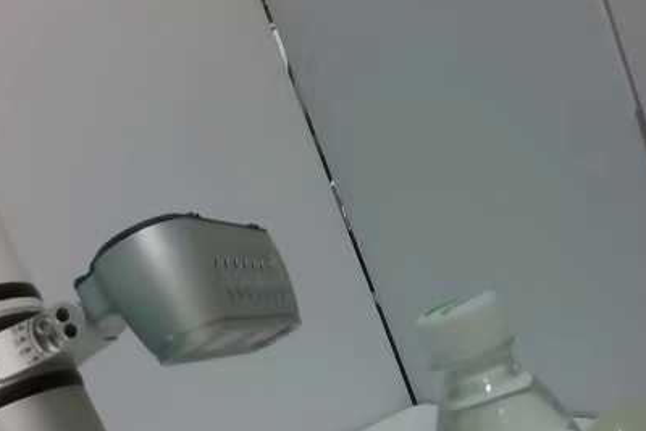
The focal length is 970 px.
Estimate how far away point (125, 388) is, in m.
0.839
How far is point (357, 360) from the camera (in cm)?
94.0
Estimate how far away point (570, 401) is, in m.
0.755
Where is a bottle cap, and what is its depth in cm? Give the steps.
Pixel: (464, 328)
Opposite edges: (425, 344), (501, 313)
Size in pixels = √((501 − 425)² + (344 − 313)²) = 82 px
Real size ≈ 2.9 cm
Depth = focal length × real size / size in pixels = 970 × 2.9 / 82 = 34.3 cm
